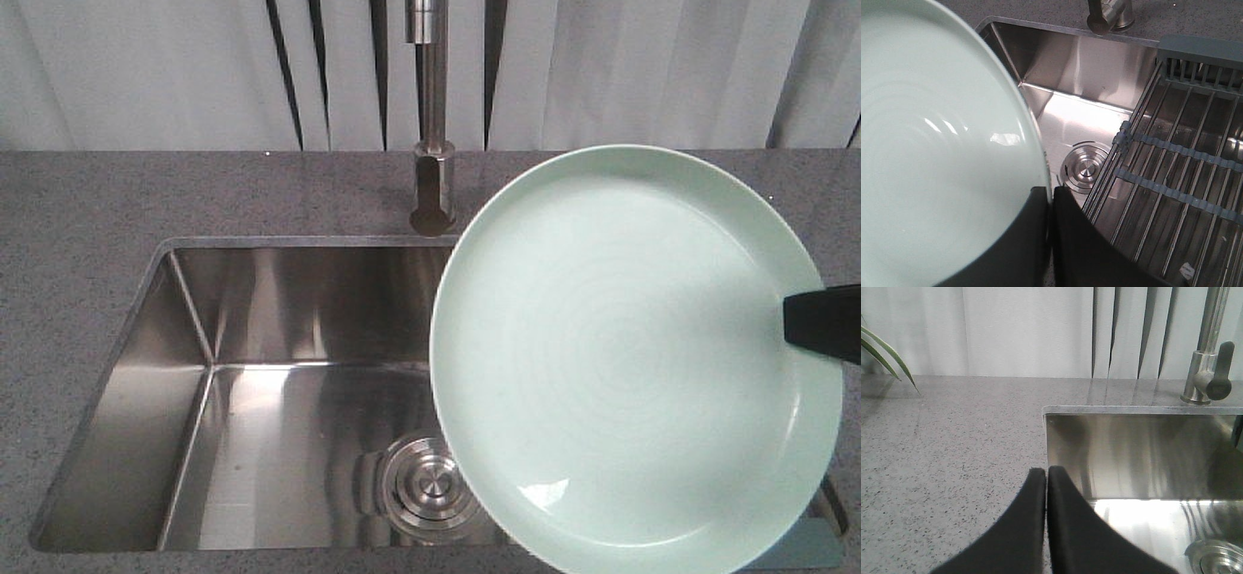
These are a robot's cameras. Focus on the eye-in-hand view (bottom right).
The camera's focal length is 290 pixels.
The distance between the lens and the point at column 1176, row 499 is 60.1 cm.
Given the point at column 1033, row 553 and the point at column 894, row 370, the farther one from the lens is the point at column 894, row 370.
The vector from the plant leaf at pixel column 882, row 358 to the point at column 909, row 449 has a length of 36.0 cm.
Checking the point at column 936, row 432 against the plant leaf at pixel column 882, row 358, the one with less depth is the point at column 936, row 432.
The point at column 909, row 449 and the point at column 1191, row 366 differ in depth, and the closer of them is the point at column 909, row 449.
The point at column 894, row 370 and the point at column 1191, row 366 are 59.9 cm apart.
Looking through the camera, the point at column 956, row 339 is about 62.8 cm away.
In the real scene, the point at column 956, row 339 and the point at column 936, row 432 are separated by 29.0 cm, point to point.
